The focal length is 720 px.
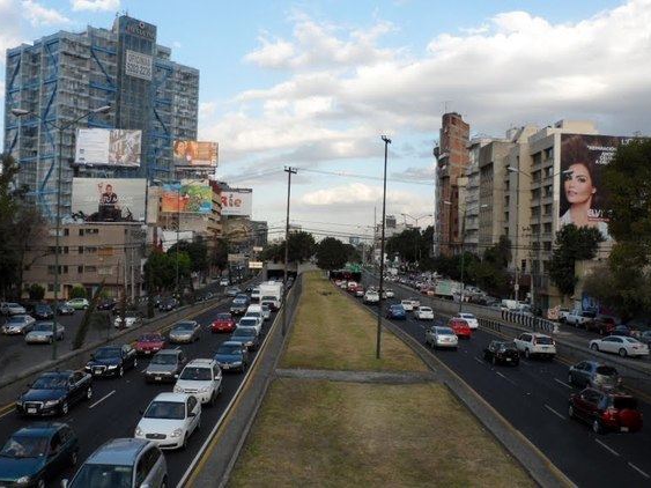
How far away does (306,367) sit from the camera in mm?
35617

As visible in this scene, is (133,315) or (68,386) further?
(133,315)

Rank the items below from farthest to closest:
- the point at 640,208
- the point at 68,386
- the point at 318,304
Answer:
the point at 318,304, the point at 640,208, the point at 68,386

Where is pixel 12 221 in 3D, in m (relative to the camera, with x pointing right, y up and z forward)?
(-34.04, 2.45, 77.46)

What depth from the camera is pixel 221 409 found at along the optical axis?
25.6 meters

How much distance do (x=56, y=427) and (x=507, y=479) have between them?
1109 cm

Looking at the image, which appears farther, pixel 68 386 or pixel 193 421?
pixel 68 386

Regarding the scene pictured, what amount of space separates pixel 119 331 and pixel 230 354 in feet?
59.7

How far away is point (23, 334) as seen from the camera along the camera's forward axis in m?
51.1

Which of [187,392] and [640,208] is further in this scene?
[640,208]

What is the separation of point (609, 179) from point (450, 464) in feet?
70.0

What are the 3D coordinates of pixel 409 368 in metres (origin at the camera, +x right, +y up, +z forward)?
(4.25, -6.26, 36.14)

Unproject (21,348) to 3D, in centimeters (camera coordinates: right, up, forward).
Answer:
(-1846, -635, 4328)

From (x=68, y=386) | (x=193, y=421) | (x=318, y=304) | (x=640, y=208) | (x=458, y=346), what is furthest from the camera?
(x=318, y=304)

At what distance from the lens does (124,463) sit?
13.8 m

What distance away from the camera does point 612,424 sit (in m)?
23.7

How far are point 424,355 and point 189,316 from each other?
3188 centimetres

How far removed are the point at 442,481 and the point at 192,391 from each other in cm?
1120

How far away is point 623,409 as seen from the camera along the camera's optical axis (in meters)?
24.2

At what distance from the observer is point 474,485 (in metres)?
17.0

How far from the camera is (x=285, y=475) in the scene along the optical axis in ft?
56.4

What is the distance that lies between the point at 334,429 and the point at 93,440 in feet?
23.9

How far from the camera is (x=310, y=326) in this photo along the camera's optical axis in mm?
55928
